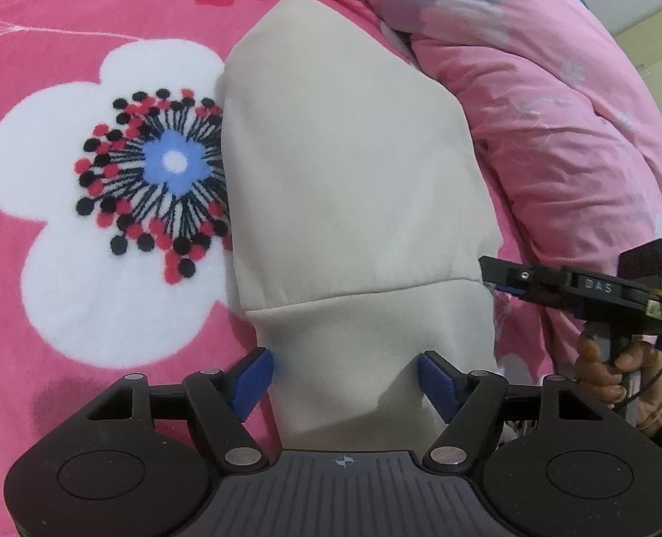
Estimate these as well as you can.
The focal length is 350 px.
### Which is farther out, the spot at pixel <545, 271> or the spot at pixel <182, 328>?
spot at pixel <545, 271>

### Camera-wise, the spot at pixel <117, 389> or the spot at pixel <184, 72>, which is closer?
spot at pixel <117, 389>

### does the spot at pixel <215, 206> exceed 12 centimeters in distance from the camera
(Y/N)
Y

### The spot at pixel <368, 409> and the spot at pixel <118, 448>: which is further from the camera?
spot at pixel <368, 409>

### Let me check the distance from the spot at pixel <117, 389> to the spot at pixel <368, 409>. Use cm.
9.7

